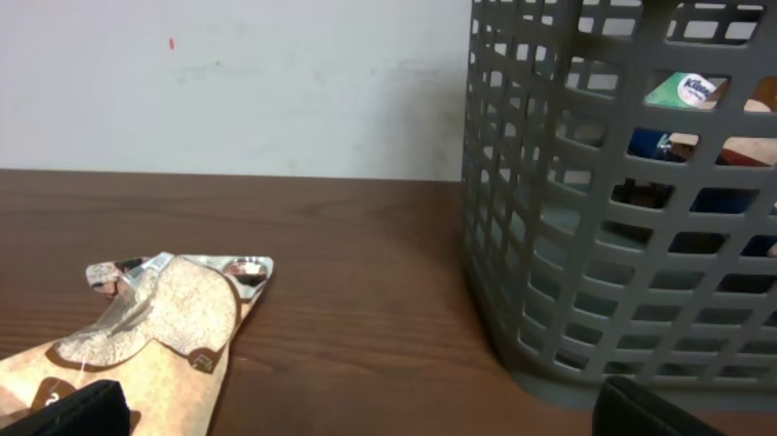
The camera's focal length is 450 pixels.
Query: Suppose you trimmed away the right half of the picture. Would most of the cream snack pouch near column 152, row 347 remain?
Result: yes
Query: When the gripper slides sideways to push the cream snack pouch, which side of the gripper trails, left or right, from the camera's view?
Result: right
